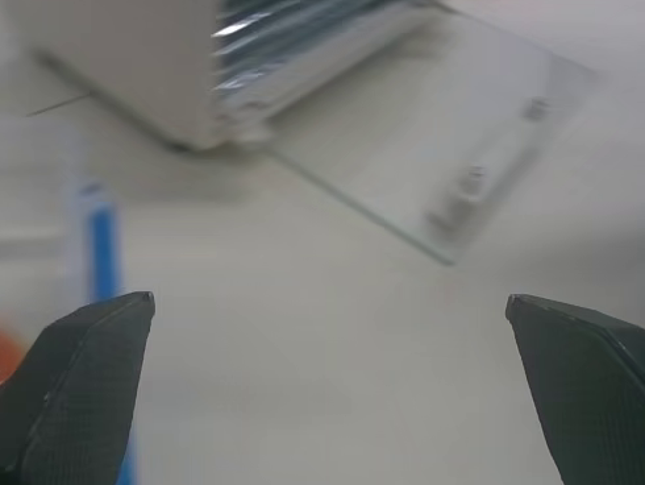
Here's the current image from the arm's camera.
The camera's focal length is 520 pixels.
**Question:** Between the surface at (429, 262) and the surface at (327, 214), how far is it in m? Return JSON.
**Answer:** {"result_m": 0.059}

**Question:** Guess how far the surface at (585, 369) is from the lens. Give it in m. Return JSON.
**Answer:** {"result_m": 0.079}

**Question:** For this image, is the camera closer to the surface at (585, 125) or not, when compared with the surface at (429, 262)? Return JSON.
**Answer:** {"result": false}

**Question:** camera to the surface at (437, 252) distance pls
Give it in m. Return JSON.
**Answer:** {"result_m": 0.270}

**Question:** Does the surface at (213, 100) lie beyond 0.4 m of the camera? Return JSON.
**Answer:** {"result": false}

